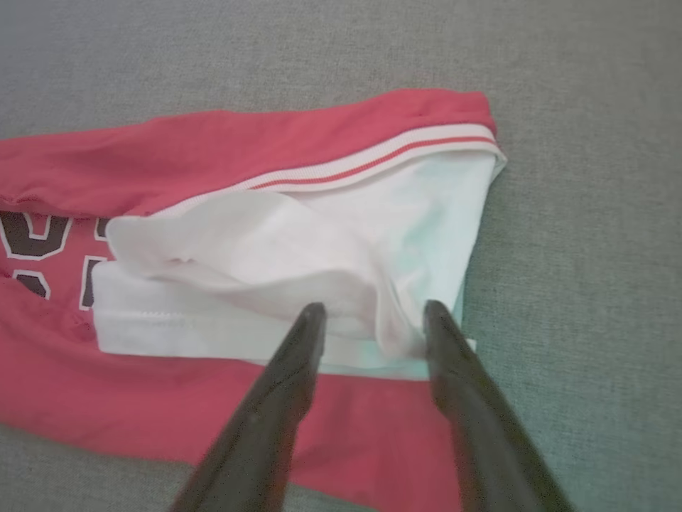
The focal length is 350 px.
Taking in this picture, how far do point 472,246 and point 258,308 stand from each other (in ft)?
0.29

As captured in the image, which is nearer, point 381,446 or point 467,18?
point 381,446

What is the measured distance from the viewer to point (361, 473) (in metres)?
0.13

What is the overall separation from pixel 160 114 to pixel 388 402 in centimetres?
19.6

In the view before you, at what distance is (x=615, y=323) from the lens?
13.3 centimetres

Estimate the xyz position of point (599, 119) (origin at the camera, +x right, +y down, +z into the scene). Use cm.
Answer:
(12.9, -6.8, 16.8)

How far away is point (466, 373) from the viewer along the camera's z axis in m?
0.08

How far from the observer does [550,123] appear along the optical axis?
17.1 cm

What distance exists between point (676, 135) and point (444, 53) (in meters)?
0.12

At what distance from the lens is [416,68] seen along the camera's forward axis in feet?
0.64

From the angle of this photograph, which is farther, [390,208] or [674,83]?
[674,83]

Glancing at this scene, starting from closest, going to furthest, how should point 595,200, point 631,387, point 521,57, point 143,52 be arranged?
point 631,387 < point 595,200 < point 521,57 < point 143,52

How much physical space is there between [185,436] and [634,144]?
0.810 feet

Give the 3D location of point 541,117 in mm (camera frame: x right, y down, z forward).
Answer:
(101, -69, 173)

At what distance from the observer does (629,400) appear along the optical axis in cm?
12.3

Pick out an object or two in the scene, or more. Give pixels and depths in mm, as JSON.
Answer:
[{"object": "white sleeve", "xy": [339, 264], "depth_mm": 127}]

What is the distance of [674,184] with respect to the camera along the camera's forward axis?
15.1 centimetres

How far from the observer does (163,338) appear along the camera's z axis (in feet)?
0.49
